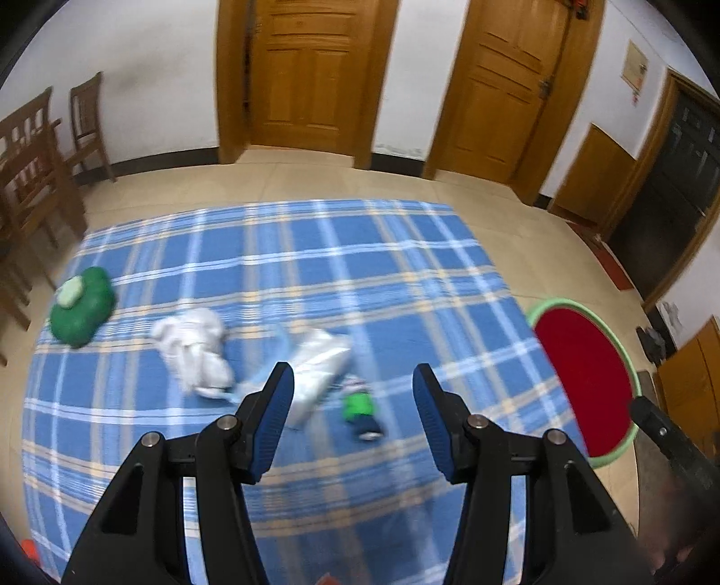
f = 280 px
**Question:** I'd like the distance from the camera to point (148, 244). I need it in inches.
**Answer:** about 10 inches

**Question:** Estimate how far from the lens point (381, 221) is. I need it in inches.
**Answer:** about 13 inches

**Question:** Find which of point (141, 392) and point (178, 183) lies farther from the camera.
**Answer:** point (178, 183)

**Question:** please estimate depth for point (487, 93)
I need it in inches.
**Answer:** about 53 inches

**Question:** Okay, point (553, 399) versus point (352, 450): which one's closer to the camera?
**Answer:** point (352, 450)

